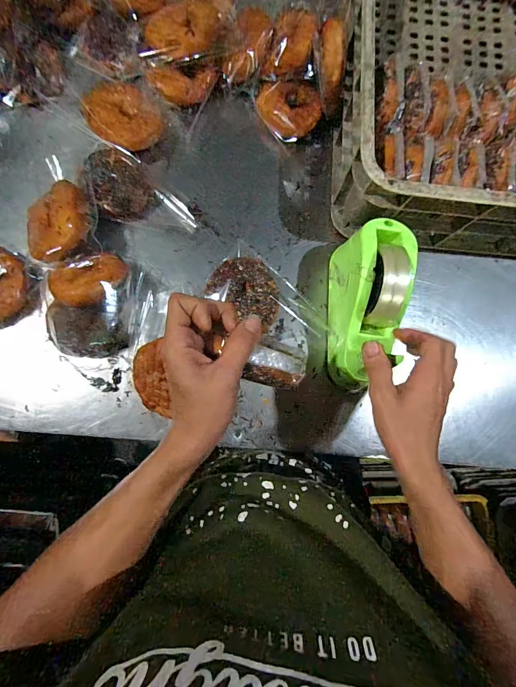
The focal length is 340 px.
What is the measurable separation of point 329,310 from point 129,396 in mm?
299

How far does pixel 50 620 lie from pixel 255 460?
9.08 inches

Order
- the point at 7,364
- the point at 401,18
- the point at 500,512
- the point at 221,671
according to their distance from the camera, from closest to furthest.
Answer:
the point at 221,671 < the point at 7,364 < the point at 401,18 < the point at 500,512

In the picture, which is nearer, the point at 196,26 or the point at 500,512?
the point at 196,26

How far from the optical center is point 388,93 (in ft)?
1.404

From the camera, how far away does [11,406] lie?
445 millimetres

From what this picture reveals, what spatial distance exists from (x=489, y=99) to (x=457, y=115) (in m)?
0.048

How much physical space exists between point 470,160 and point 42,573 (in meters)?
0.628

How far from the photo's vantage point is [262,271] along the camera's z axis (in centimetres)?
45.5

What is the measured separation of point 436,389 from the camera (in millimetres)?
320

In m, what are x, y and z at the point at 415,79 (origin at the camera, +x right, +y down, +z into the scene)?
(0.203, -0.341, 0.433)

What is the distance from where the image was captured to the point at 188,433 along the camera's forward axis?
266 millimetres

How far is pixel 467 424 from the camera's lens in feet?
1.633

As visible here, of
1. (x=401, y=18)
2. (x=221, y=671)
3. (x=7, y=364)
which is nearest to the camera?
(x=221, y=671)

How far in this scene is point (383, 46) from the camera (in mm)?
552

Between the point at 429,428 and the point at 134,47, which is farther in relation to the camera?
the point at 134,47

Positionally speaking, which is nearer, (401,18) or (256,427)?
(256,427)

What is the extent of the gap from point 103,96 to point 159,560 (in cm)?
56.8

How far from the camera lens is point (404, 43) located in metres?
0.558

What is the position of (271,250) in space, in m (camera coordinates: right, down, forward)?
(0.019, -0.138, 0.500)

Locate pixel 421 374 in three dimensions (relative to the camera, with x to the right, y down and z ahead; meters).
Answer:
(0.157, 0.030, 0.326)

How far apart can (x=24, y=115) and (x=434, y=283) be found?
65.0 cm

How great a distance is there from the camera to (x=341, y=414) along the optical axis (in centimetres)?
47.1
